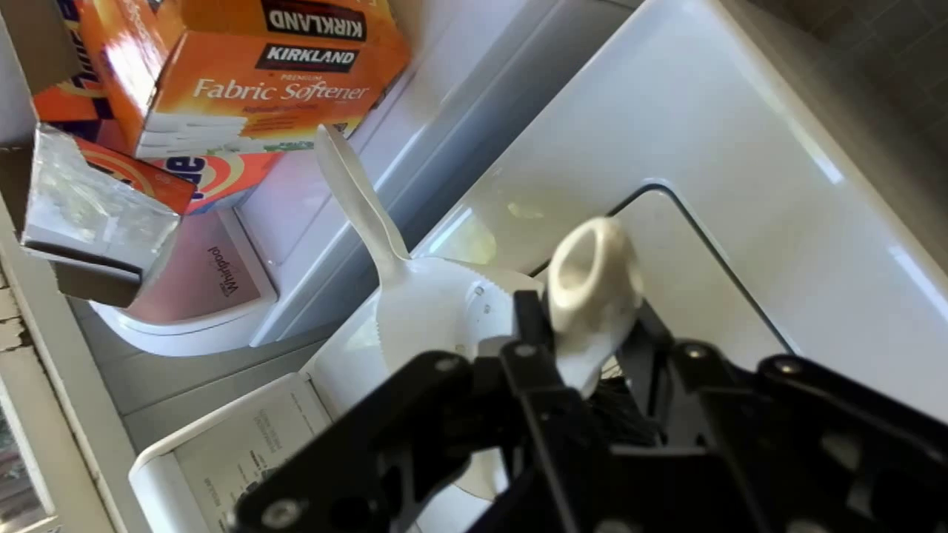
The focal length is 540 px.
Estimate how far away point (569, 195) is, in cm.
38.7
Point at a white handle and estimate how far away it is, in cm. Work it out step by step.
Pixel: (594, 280)
Edges: (550, 313), (641, 301)
Size in the image = √((641 − 550)² + (313 − 301)²) = 92 px
Physical size ≈ 2.5 cm
Distance from the camera = focal length × physical size / size in the image = 540 × 2.5 / 92 = 14.7 cm
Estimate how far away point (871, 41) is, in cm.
99.5
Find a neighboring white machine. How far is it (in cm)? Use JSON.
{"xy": [761, 182], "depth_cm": 30.2}
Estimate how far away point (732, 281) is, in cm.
32.8
